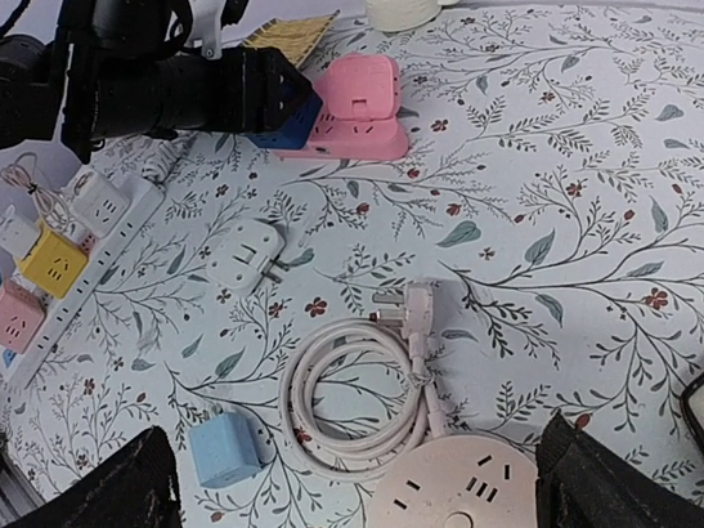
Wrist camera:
If the arms must not cross, with one working from the image's left and the other from its right, which object goes to the right arm, the pink power strip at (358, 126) or the white adapter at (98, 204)?
the pink power strip
If the box drawn around the blue cube at (224, 451) is expanded until it covers the pink power strip too, which vertical edge of the box stays where it was, the right or left one?
left
Would panning the wrist camera slightly right bring the white adapter nearer the image centre?
no
If a depth image from this camera shows near things brighter, would the blue cube at (224, 451) appear darker than the pink power strip?
no
Because of the blue cube at (224, 451), which side of the frame is the risky lane, left or right?
left
